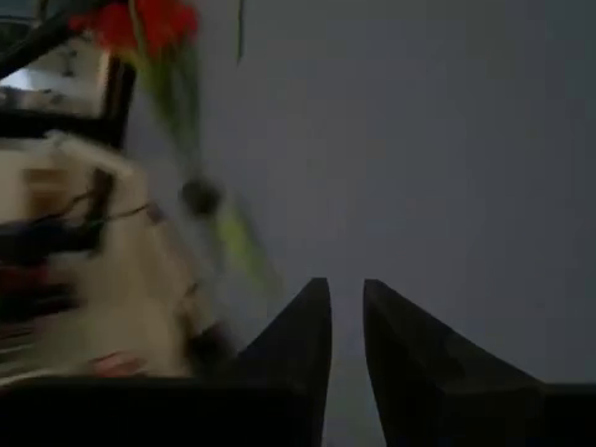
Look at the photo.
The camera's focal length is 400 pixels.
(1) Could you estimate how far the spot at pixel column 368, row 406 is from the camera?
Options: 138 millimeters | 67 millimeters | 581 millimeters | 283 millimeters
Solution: 283 millimeters
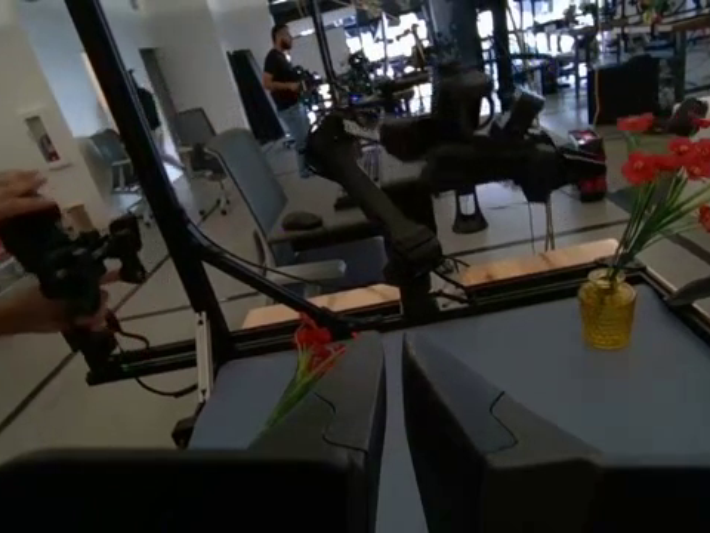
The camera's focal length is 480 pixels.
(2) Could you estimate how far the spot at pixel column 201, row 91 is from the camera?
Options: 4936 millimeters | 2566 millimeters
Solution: 4936 millimeters
